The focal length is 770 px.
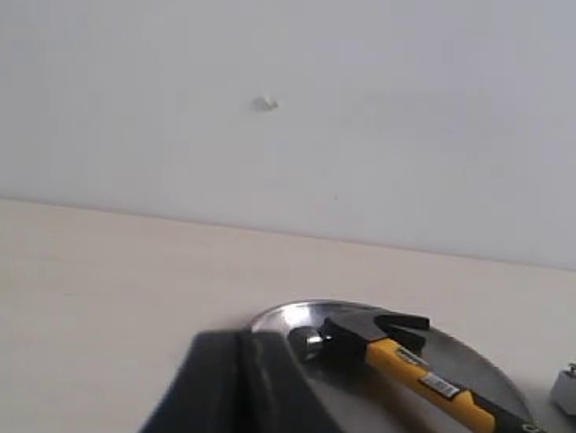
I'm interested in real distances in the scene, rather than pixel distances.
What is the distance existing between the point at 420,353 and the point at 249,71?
10.77 inches

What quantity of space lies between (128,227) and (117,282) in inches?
3.89

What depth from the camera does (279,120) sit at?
69.2cm

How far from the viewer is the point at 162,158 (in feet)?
2.247

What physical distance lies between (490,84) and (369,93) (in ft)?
0.373

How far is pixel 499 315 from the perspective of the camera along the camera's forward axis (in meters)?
0.688

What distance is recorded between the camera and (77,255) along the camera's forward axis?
0.609m

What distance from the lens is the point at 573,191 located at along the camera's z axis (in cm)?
79.0

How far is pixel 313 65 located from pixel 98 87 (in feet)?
0.615

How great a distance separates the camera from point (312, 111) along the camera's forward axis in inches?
27.33

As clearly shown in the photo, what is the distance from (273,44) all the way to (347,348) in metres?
0.268

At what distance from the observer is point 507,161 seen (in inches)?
29.91

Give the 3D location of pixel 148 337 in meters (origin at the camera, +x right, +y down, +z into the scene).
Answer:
(-0.095, 0.082, 0.526)

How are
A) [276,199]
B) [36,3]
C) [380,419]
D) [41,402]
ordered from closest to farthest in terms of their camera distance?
[41,402] < [380,419] < [36,3] < [276,199]

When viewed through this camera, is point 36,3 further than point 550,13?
No

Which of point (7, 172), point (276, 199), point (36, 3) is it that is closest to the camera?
point (36, 3)

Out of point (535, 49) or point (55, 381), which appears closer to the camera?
point (55, 381)

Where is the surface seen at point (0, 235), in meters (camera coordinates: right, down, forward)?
(-0.230, 0.015, 0.609)

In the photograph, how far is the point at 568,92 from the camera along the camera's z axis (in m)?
0.739

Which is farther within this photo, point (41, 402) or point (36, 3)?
point (36, 3)

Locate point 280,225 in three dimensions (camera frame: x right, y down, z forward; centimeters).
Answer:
(-0.7, 0.9, 74.1)

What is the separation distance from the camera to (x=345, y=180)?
2.404ft

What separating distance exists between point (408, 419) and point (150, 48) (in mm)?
355
